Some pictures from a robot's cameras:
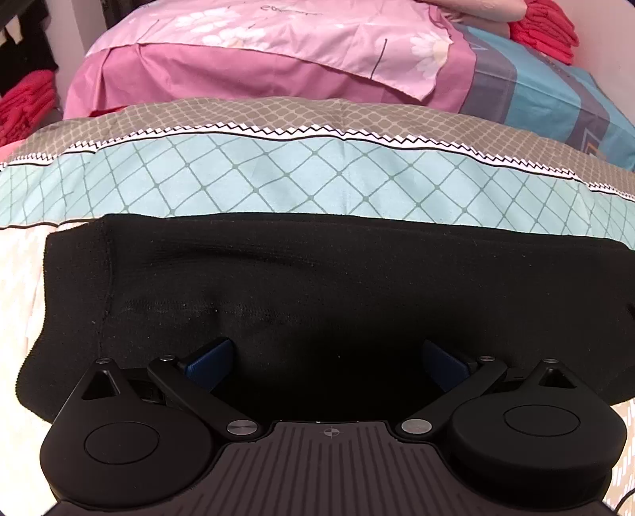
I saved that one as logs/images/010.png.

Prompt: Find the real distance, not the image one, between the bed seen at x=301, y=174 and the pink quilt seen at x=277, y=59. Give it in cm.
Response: Estimated: 52.0 centimetres.

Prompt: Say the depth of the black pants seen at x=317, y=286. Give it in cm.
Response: 15.1 centimetres or so.

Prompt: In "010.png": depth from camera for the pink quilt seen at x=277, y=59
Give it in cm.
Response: Around 52.7 centimetres.

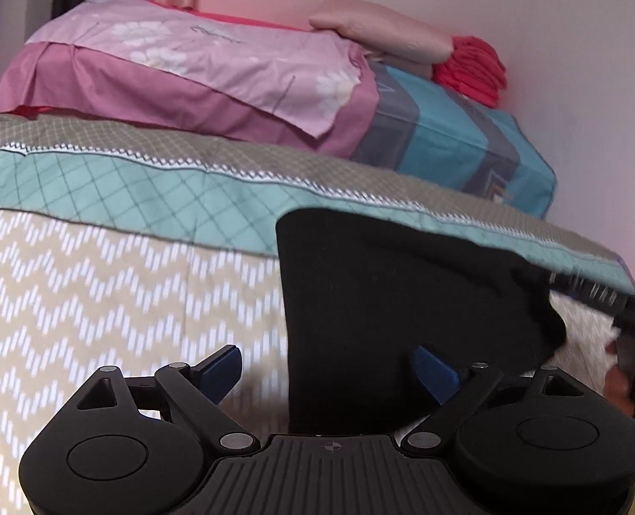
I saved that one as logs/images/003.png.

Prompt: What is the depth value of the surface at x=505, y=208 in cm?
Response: 48.3 centimetres.

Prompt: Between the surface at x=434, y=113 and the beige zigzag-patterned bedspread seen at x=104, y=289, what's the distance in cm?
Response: About 88.3 centimetres, straight-line.

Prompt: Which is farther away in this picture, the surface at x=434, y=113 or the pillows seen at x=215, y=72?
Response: The surface at x=434, y=113, by depth.

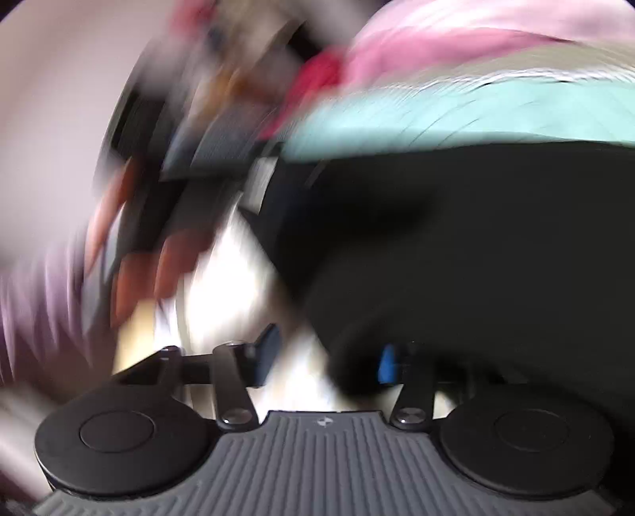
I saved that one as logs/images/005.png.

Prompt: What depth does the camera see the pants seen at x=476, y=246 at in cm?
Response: About 13.1 centimetres.

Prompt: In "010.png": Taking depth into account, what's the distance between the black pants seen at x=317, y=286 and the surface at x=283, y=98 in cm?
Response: They're about 20.2 centimetres apart.

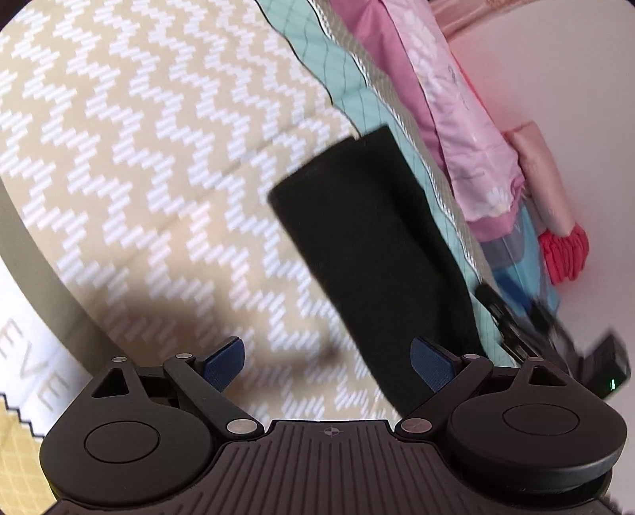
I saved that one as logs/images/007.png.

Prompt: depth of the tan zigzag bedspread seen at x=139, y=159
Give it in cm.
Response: About 13.9 centimetres.

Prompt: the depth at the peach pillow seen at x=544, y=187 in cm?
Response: About 92.1 centimetres.

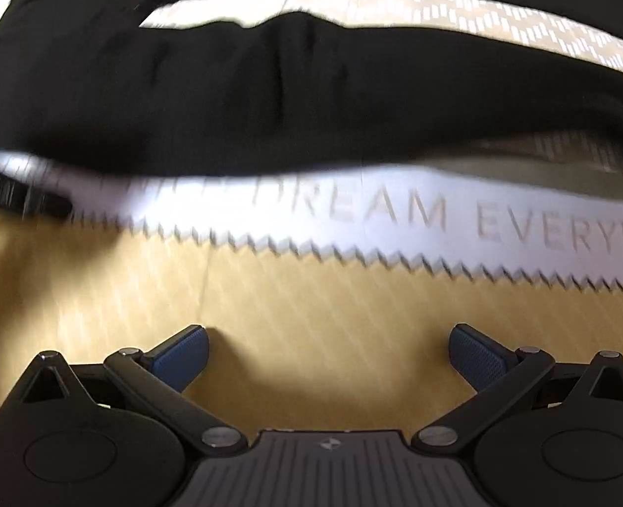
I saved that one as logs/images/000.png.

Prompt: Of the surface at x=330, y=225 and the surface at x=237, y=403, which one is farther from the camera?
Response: I think the surface at x=330, y=225.

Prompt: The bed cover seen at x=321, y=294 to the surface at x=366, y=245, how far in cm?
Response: Close to 2.9 centimetres.

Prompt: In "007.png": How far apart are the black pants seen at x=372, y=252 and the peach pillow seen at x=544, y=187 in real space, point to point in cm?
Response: The distance is about 109.6 centimetres.

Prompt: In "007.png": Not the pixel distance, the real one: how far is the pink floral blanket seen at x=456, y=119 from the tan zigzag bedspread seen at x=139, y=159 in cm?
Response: 80.6 centimetres or so.

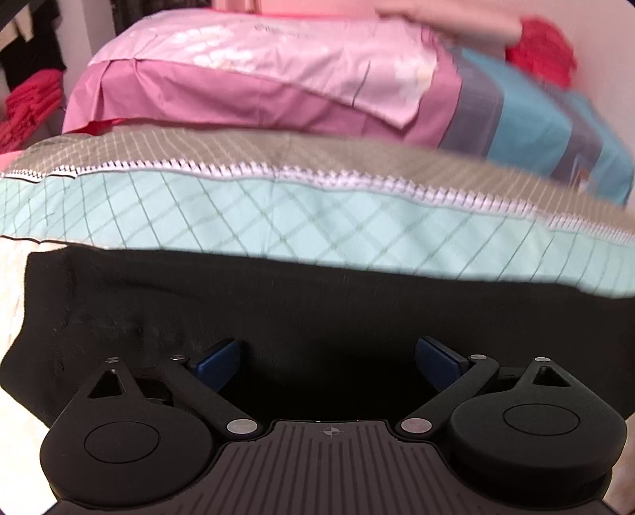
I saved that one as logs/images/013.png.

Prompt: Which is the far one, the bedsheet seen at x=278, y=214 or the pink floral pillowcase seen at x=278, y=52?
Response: The pink floral pillowcase, by depth.

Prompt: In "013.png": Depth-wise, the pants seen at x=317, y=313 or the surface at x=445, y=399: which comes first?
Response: The surface at x=445, y=399 sits closer.

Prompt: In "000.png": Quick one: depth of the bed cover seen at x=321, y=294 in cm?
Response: 15.6 centimetres, roughly.

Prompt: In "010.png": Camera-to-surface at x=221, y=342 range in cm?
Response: Maybe 12.5 centimetres.

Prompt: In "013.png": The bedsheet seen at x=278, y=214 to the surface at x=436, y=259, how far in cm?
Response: About 12.3 centimetres.

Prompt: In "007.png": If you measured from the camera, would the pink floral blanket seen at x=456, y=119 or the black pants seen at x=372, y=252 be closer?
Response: Looks like the black pants.

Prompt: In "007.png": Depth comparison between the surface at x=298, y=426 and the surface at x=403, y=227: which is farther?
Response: That would be the surface at x=403, y=227.

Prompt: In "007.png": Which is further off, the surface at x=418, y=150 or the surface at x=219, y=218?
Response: I'd go with the surface at x=418, y=150.

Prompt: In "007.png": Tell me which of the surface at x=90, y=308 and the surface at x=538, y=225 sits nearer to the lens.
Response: The closer one is the surface at x=90, y=308.

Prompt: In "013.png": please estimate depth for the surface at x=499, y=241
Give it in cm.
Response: 22.5 centimetres.

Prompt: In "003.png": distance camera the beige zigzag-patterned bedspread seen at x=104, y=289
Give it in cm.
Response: I'd say 19.5 centimetres.

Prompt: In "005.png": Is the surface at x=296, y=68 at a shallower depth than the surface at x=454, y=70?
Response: no

